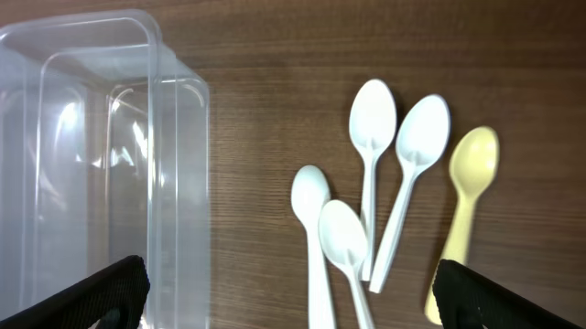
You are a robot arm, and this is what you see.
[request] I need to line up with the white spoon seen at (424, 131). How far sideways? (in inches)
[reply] 4.3 in right
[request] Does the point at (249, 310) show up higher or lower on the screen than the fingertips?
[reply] lower
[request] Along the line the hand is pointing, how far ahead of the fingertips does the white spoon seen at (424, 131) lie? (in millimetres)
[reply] 161 mm
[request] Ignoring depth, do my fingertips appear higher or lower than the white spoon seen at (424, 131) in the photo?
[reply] lower
